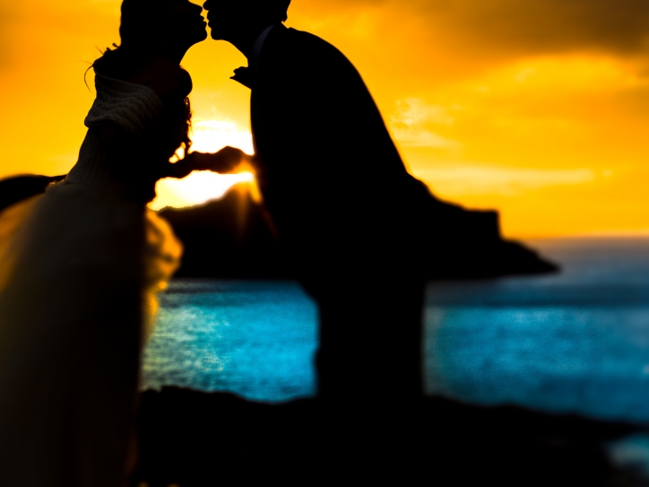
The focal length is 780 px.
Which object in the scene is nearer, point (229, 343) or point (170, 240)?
point (170, 240)

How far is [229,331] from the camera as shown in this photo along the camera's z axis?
57.8 meters

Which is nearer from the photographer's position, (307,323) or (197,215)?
(197,215)

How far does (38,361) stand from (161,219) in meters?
0.95

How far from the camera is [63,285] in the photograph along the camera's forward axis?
3.35 meters

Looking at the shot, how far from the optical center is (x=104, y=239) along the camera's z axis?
137 inches

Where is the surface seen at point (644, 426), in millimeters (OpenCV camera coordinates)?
(8076, 4610, 19218)

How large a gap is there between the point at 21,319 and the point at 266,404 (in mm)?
5161

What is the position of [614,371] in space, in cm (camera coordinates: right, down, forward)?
(2367, 1047, 6238)

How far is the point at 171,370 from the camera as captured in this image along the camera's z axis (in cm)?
4533

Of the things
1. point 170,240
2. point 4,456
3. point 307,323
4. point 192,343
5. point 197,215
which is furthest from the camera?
point 307,323

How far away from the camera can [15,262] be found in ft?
11.5

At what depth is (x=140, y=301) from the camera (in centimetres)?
345

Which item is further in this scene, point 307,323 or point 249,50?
point 307,323

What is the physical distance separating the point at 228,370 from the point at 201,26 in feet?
148

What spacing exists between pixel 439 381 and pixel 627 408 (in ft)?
37.5

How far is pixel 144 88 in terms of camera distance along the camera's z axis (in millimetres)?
3922

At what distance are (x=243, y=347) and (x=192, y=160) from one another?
54.3 m

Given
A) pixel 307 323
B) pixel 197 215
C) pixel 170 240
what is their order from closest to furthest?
1. pixel 170 240
2. pixel 197 215
3. pixel 307 323

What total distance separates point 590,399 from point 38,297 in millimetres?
53659

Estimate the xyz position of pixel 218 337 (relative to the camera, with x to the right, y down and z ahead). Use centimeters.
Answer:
(-736, 653, 5421)

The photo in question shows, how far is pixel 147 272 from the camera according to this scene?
139 inches

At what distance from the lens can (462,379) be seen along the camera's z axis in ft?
176
